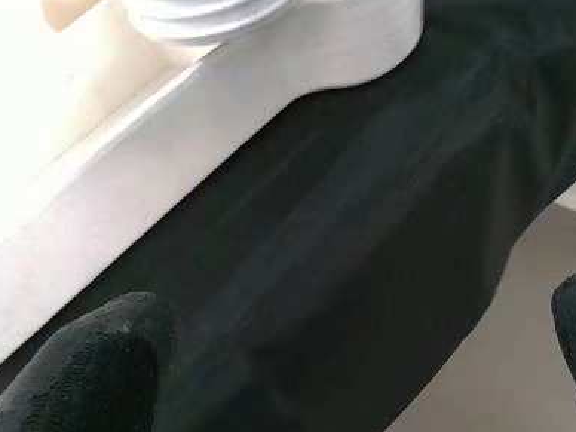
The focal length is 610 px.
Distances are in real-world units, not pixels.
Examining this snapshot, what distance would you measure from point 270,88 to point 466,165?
0.07 m

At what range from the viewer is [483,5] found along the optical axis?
0.745 feet

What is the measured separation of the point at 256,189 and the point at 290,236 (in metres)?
0.02

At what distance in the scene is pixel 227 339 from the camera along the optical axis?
0.562 feet

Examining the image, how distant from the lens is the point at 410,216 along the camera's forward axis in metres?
0.18

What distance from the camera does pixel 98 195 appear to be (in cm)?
17.5

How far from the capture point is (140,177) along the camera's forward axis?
0.18 m

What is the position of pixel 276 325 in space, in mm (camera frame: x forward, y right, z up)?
(171, -3, -31)

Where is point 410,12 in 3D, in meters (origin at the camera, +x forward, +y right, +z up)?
(0.203, 0.041, 0.068)

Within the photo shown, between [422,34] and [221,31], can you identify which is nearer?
[221,31]

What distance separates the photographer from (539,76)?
20.6 cm

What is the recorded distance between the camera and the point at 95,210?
17.6cm

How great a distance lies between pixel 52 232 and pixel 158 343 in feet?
0.31

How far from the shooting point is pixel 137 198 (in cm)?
18.5

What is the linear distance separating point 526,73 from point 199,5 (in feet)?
0.38

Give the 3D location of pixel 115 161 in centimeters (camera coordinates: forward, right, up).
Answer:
(17.4, -4.8, 1.5)

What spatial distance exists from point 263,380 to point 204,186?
0.07 m

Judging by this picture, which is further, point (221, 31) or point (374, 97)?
point (374, 97)

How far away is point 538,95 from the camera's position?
8.10 inches
